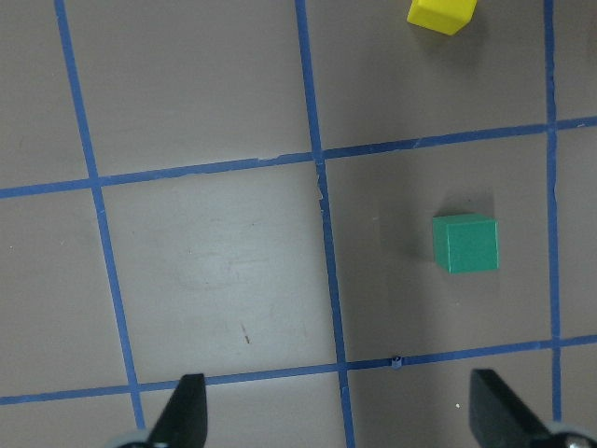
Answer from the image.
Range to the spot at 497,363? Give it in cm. 48.8 cm
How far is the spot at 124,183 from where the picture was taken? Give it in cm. 46.0 cm
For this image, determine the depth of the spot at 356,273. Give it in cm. 47.3 cm
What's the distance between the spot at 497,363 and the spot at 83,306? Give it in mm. 470 mm
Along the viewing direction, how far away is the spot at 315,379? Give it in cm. 49.4 cm
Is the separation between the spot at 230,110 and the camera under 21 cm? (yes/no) no
